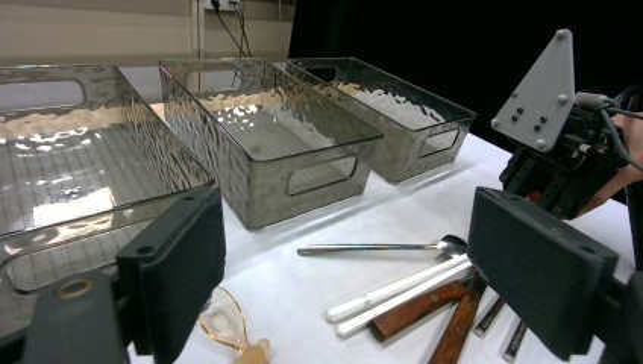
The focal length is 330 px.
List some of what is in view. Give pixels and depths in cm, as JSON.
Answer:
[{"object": "knives", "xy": [423, 310], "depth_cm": 25.4}, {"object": "spoon", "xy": [379, 247], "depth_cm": 29.9}]

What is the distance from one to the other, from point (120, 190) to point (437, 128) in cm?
34.9

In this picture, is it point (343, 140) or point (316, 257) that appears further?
point (343, 140)

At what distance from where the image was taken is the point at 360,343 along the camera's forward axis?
0.757ft

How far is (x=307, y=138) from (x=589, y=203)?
0.313 metres

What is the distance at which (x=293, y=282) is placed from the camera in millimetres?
263

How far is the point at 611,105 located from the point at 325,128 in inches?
10.79

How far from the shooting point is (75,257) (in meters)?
0.243

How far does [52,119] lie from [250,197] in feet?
0.880

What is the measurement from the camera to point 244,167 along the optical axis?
0.273 m

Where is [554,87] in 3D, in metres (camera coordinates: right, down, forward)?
(0.175, -0.072, 0.246)

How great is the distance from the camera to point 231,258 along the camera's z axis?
0.272m

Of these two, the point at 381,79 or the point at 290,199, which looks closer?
the point at 290,199

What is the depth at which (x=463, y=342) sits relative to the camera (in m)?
0.235

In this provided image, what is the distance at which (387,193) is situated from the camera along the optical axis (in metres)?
0.395

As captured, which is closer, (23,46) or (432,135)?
(432,135)

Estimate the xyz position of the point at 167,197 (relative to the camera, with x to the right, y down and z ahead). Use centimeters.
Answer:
(-9.7, 1.0, 20.7)

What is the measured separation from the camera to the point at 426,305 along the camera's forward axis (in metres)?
0.257
